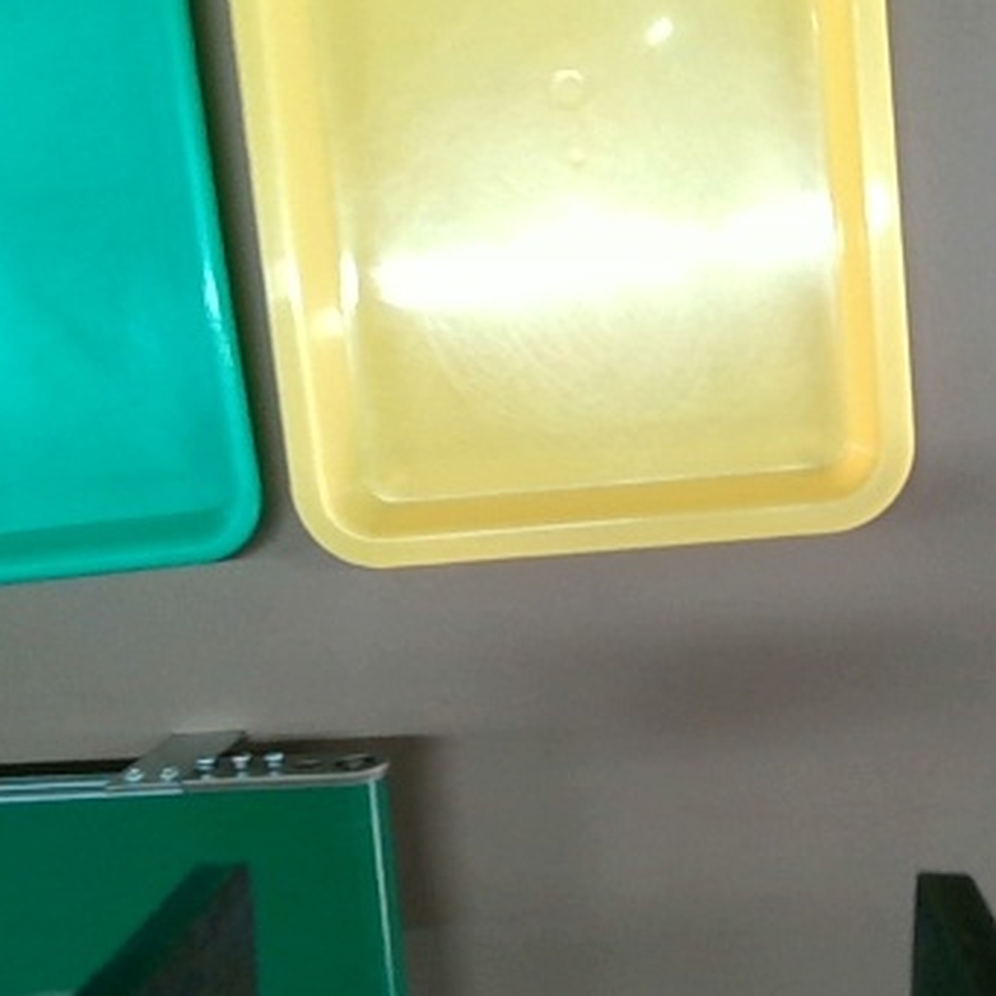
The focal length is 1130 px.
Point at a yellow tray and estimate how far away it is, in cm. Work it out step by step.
Location: (560, 30)
Opposite edges: (253, 179), (892, 136)
Apparent size = sqrt((892 - 253)**2 + (179 - 136)**2) = 640 px
Real size ~ 26.5 cm
Depth = focal length * real size / apparent size = 1130 * 26.5 / 640 = 46.8 cm
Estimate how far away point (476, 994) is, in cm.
53.5
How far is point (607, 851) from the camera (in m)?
0.52
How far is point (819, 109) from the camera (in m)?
0.48
